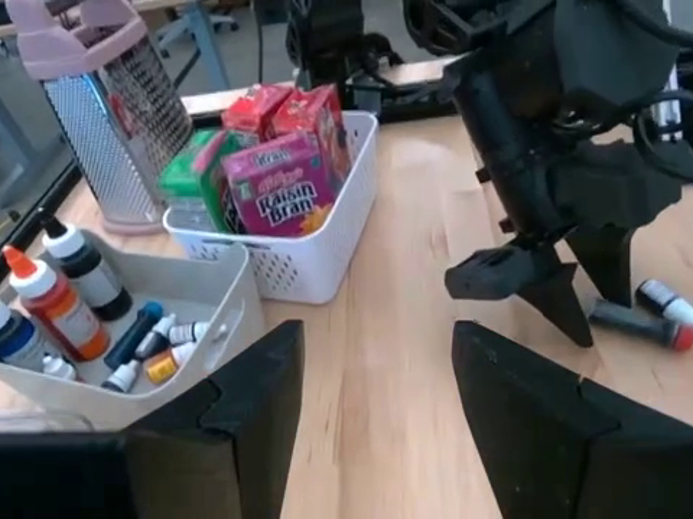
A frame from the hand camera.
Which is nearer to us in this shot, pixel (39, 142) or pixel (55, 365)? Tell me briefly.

Pixel (55, 365) sits closer.

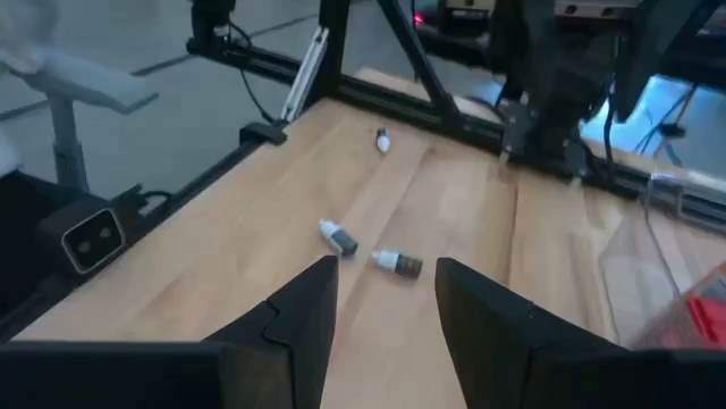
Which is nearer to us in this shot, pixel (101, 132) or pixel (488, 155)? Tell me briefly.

Pixel (488, 155) sits closer.

